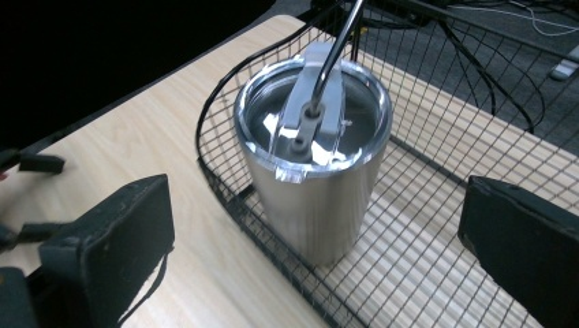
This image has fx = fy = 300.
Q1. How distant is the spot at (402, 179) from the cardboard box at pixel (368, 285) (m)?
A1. I don't see a cardboard box.

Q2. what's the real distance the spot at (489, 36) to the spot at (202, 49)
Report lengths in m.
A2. 1.37 m

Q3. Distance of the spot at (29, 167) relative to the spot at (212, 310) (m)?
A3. 0.28 m

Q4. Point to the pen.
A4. No pen in view, so I can't say.

